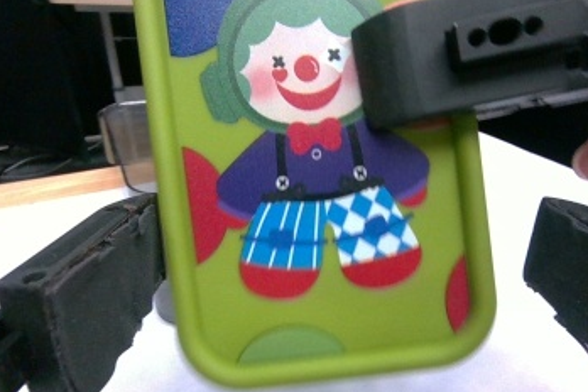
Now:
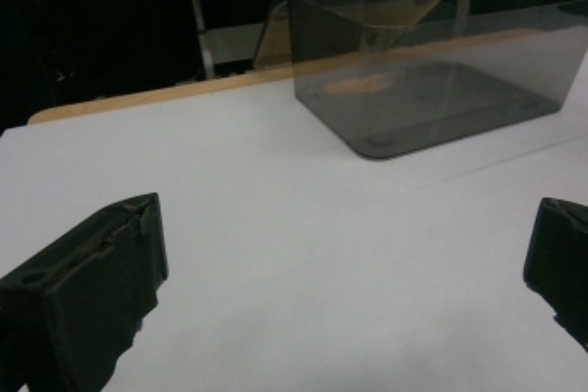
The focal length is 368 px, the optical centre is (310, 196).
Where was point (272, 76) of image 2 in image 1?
[121, 179]
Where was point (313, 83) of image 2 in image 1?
hidden
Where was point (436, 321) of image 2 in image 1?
out of view
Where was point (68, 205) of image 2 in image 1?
out of view
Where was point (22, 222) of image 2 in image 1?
out of view
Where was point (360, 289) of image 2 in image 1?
out of view
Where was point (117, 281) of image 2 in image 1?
on the gripper
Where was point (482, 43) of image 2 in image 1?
hidden
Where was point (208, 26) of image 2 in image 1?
[127, 83]
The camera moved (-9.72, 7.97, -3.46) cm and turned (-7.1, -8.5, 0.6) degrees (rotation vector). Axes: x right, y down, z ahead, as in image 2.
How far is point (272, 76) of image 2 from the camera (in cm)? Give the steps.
Same point in image 1: (121, 179)
Lens distortion: small
With the camera's turn undone = (121, 179) rotated by (7.1, 8.5, -0.6) degrees = (183, 137)
Disparity in x = 183 - 272 = -89 px
Pixels from centre = 183 - 310 = -127 px
Depth = (focal length * move right - pixels from centre * move ahead) / disparity = (368 * (-9.72) - (-127) * (-3.46)) / (-89) = (-3576.96 - 439.42) / (-89) = -4016.38 / (-89) = 45.1 cm
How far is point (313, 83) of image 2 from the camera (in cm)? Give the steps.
Same point in image 1: hidden, so can't triangulate
Depth ~ 33.6 cm
